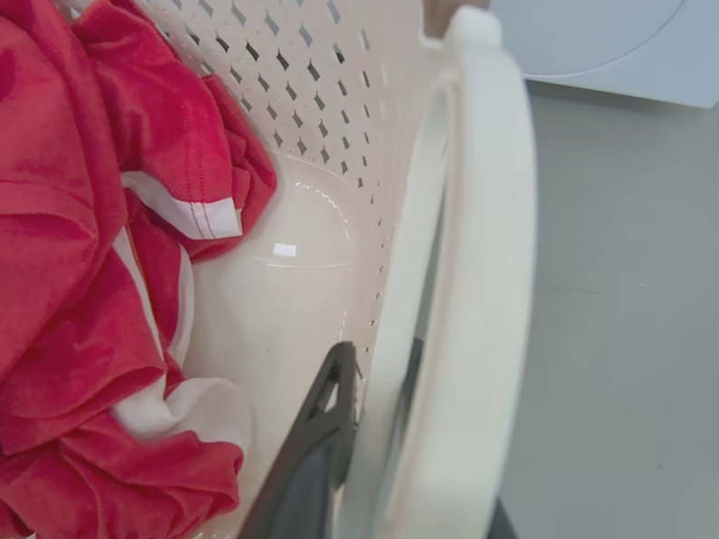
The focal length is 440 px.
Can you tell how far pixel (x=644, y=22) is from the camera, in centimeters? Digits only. 17
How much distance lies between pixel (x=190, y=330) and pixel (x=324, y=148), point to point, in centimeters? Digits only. 8
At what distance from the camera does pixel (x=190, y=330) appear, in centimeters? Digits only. 16
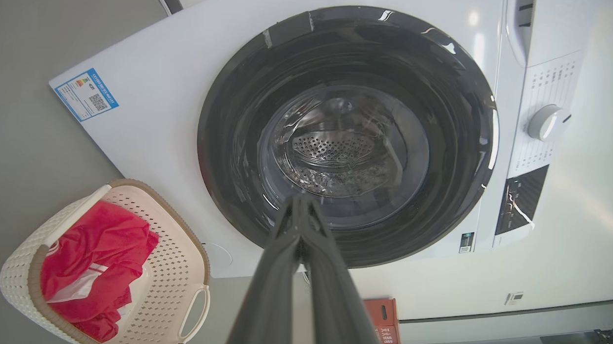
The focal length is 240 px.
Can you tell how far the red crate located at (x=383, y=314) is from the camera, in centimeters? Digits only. 125
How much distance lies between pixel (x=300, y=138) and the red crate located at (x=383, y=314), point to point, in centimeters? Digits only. 121
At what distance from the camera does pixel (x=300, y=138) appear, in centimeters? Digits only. 43
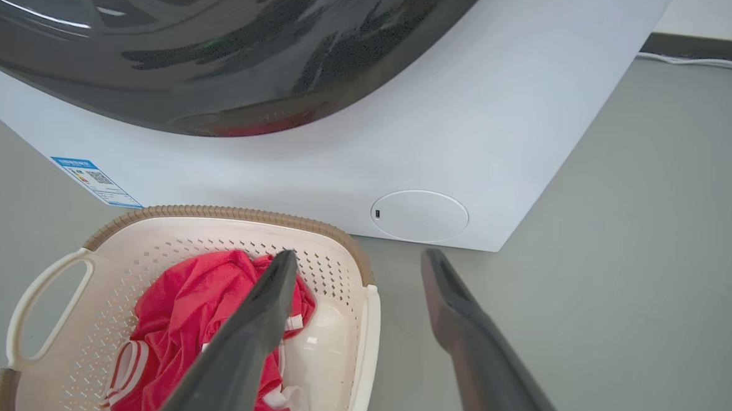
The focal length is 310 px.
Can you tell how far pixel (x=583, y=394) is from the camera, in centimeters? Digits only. 31
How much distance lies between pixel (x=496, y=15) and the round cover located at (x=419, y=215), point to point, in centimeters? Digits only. 21
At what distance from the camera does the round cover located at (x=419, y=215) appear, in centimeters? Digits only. 34
